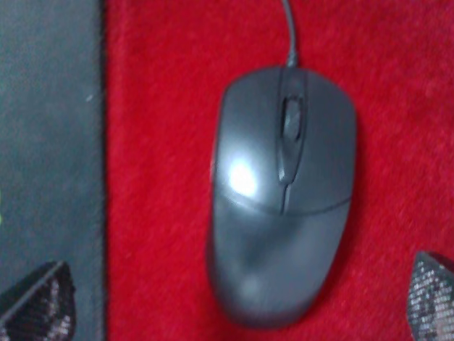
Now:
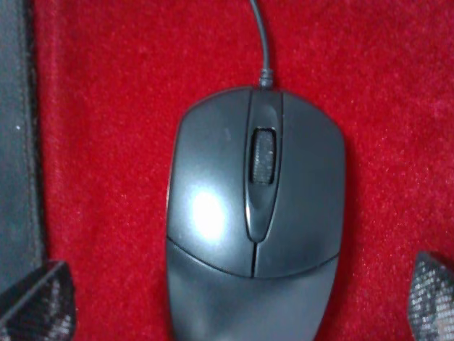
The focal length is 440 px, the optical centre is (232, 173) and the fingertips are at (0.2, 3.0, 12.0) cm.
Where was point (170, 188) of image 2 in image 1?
[216, 146]
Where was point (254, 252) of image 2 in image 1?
[284, 193]
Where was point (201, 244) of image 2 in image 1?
[241, 187]
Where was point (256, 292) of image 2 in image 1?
[284, 229]
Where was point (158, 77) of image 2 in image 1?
[205, 59]
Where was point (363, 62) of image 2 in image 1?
[369, 50]
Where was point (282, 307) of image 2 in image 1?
[303, 245]
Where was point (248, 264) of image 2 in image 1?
[279, 203]
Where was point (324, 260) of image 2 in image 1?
[339, 202]
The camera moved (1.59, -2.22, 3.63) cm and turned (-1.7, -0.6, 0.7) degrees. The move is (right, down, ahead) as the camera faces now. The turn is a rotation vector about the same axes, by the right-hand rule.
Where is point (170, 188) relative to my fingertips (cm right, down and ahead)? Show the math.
Same point in image 1: (216, 146)
Lens distortion: small
Without the rotation = (216, 146) rotated by (1.7, 0.6, -0.7) degrees = (220, 133)
Disparity in y = 133 − 188 = -55 px
Pixels from centre = 133 − 173 = -40 px
Depth = (focal length × move down − pixels from centre × move ahead) ÷ disparity = (440 × (-2.22) − (-40) × 3.63) ÷ (-55) = (-976.8 − (-145.2)) ÷ (-55) = -831.6 ÷ (-55) = 15.1 cm
Right of the camera = (x − centre x) × depth ÷ focal length = (170 − 232) × 15.1 ÷ 440 = -2.1 cm
Down from the camera = (y − centre y) × depth ÷ focal length = (188 − 173) × 15.1 ÷ 440 = 0.5 cm
Offset = (right, down, depth) − fingertips = (-2.1, 0.5, 15.1) − (0.2, 3.0, 12.0) = (-2.3, -2.5, 3.1) cm
Would closing now pinch that exact spot? no
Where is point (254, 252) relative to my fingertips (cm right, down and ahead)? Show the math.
Same point in image 1: (284, 193)
Lens distortion: small
Without the rotation = (284, 193) rotated by (1.7, 0.6, -0.7) degrees = (289, 179)
Disparity in y = 179 − 252 = -73 px
Pixels from centre = 179 − 173 = 6 px
Depth = (focal length × move down − pixels from centre × move ahead) ÷ disparity = (440 × (-2.22) − 6 × 3.63) ÷ (-73) = (-976.8 − 21.78) ÷ (-73) = -998.58 ÷ (-73) = 13.7 cm
Right of the camera = (x − centre x) × depth ÷ focal length = (254 − 232) × 13.7 ÷ 440 = 0.7 cm
Down from the camera = (y − centre y) × depth ÷ focal length = (252 − 173) × 13.7 ÷ 440 = 2.5 cm
Offset = (right, down, depth) − fingertips = (0.7, 2.5, 13.7) − (0.2, 3.0, 12.0) = (0.5, -0.5, 1.7) cm
Would closing now pinch that exact spot? no
